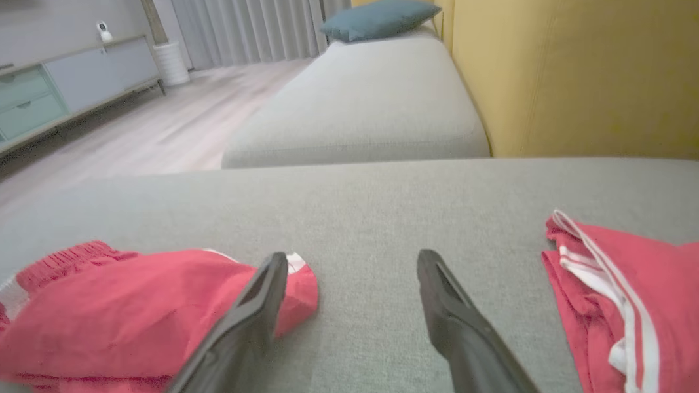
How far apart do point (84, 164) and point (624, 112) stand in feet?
7.316

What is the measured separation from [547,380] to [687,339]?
7.4 cm

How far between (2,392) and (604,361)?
0.423 m

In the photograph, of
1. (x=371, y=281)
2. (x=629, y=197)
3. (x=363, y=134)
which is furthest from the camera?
(x=363, y=134)

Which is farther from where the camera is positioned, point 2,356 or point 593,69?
point 593,69

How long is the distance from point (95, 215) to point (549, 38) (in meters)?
0.661

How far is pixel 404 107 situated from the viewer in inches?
27.14

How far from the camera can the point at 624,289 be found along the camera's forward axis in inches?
7.24

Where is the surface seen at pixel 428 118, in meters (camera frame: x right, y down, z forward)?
(0.153, -0.150, 0.651)

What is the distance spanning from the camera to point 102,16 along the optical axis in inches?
108.64

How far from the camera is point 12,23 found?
6.829 ft

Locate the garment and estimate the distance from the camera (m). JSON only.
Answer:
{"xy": [112, 321], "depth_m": 0.173}

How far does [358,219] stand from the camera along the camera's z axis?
0.328 meters

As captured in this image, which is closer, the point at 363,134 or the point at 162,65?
the point at 363,134

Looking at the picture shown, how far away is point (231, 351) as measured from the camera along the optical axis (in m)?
0.068

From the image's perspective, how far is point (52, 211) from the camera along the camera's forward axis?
1.540 ft

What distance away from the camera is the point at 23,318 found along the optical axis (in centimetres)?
17.7

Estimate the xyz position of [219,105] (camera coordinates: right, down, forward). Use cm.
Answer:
(-93.0, -64.6, 238.7)
